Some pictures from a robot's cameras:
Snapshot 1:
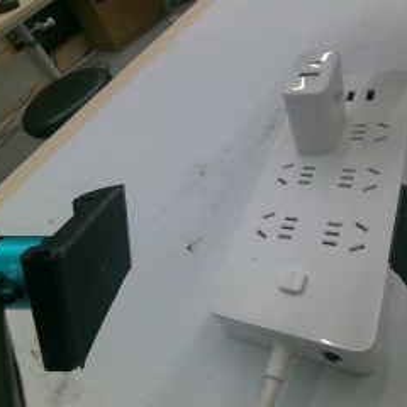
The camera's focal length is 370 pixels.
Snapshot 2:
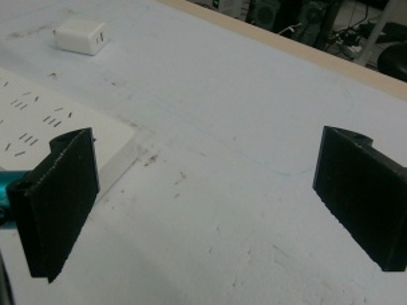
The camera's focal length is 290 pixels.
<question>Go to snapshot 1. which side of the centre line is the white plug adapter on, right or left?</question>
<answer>Right.</answer>
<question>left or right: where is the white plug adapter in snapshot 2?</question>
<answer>Left.</answer>
